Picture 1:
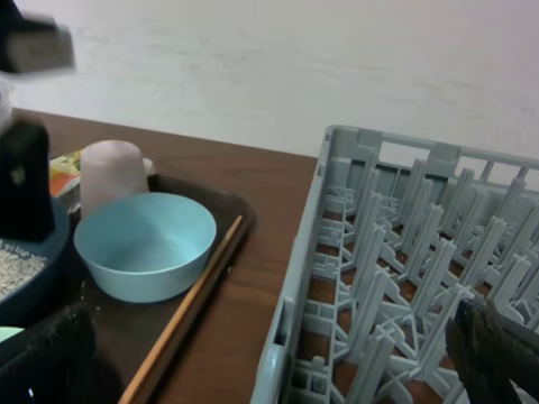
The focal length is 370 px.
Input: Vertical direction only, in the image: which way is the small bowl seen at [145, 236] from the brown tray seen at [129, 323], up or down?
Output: up
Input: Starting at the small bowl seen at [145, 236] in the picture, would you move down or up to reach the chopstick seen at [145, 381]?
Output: down
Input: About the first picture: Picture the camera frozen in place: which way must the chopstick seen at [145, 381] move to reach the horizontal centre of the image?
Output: right
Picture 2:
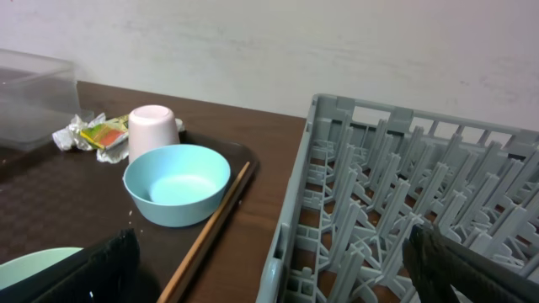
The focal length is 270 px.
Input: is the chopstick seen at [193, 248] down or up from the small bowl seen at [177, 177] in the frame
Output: down
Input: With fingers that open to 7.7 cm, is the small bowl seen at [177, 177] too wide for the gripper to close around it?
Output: yes
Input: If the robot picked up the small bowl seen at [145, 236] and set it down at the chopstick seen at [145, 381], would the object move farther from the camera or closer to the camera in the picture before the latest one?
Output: closer
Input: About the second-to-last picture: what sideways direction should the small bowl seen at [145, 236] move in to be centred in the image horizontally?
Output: right
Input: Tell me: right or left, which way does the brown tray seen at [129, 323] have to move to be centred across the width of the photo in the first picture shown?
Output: right
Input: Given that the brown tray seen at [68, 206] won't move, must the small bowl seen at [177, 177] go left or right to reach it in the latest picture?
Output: left
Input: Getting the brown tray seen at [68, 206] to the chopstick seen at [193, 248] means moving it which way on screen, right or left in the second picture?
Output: right
